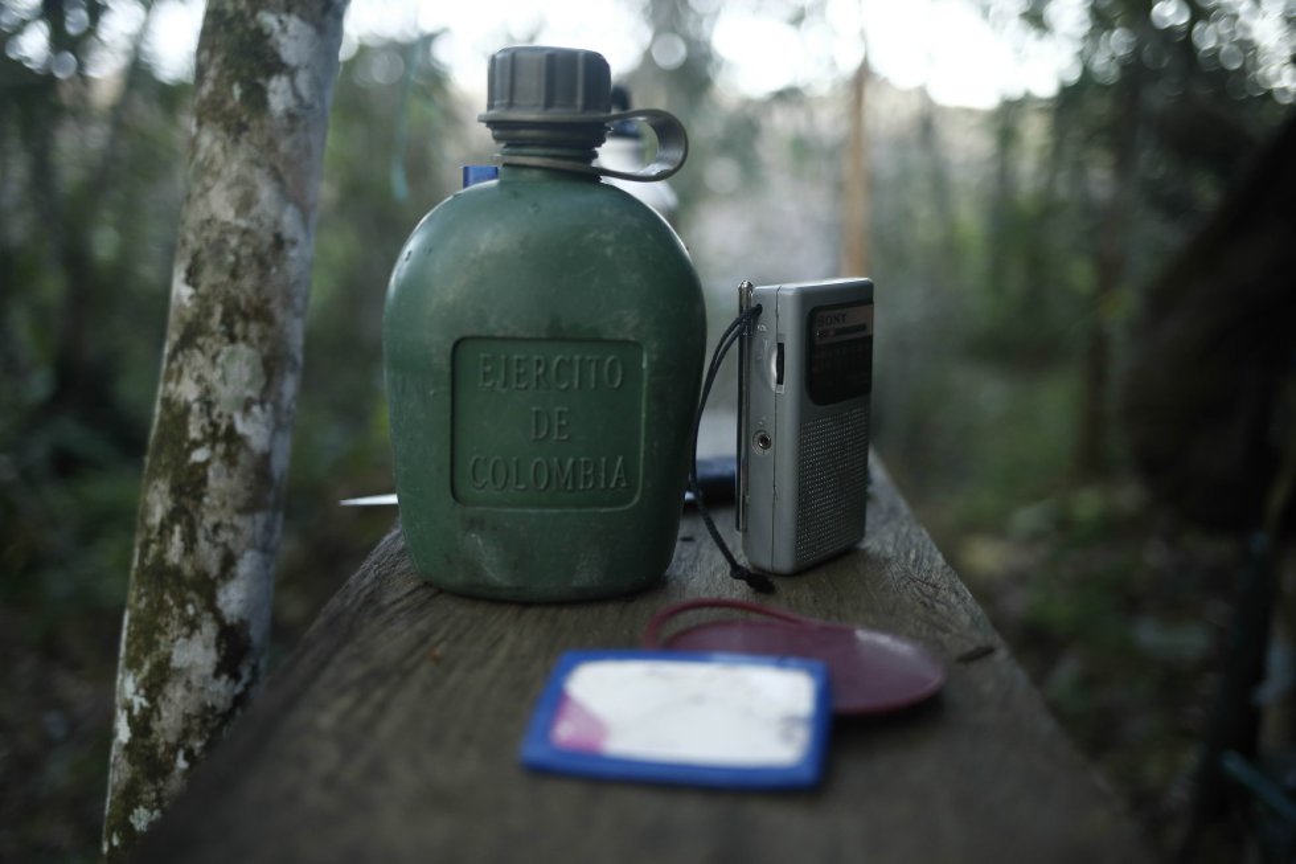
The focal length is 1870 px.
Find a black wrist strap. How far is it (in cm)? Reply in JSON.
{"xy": [697, 424], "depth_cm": 72.1}
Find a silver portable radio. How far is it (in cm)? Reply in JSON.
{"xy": [804, 422], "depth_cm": 74.0}
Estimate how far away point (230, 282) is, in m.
0.762
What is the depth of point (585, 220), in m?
0.688
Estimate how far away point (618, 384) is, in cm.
69.3
